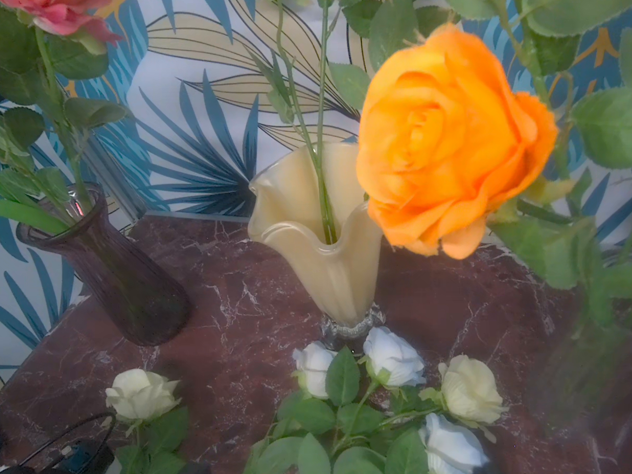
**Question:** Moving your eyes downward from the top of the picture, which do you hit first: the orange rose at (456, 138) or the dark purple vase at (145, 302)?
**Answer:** the orange rose

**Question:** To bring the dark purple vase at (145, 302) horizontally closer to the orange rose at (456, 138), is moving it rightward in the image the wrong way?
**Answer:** no

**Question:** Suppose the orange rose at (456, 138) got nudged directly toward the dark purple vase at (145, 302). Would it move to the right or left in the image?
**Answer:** left

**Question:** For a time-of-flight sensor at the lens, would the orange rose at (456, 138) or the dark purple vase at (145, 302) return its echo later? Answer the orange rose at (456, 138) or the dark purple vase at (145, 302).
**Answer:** the dark purple vase

